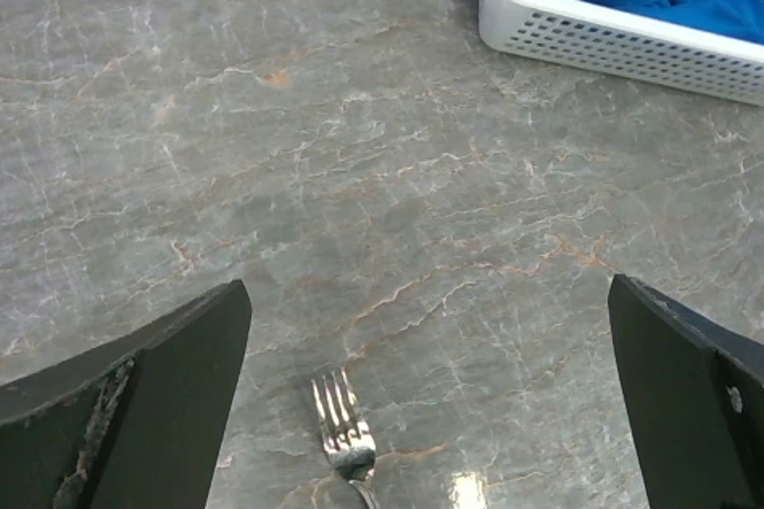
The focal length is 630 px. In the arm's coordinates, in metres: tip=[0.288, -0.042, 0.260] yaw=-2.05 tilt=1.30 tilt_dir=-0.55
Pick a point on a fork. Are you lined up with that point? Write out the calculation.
Fork: at (348, 442)
Going straight down, the gripper lands at: (328, 412)
Offset right in the image ≈ 0.013 m
Offset up in the image ≈ -0.016 m
Image right, in the arm's axes = (cos(yaw), sin(yaw)) = (cos(-2.05), sin(-2.05)) = (-0.461, -0.887)
Image up, in the arm's axes = (-sin(yaw), cos(yaw)) = (0.887, -0.461)
Move = offset right * image right + offset up * image up = 0.013 * (-0.461, -0.887) + (-0.016) * (0.887, -0.461) = (-0.020, -0.004) m
New position = tip + move = (0.288, -0.042) + (-0.020, -0.004) = (0.268, -0.046) m
Distance to move = sqrt((-0.020)^2 + (-0.004)^2) = 0.02040 m
Lined up (within 0.02 m)? 0.02040 >= 0.02, so no
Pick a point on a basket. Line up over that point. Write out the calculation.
Basket: at (524, 20)
Going straight down, the gripper lands at: (328, 412)
Offset right in the image ≈ 0.110 m
Offset up in the image ≈ 0.251 m
Image right, in the arm's axes = (cos(yaw), sin(yaw)) = (cos(-2.05), sin(-2.05)) = (-0.461, -0.887)
Image up, in the arm's axes = (-sin(yaw), cos(yaw)) = (0.887, -0.461)
Move = offset right * image right + offset up * image up = 0.110 * (-0.461, -0.887) + 0.251 * (0.887, -0.461) = (0.172, -0.213) m
New position = tip + move = (0.288, -0.042) + (0.172, -0.213) = (0.460, -0.255) m
Distance to move = sqrt(0.172^2 + (-0.213)^2) = 0.274 m
Lined up before the move (within 0.02 m)? 0.274 >= 0.02, so no
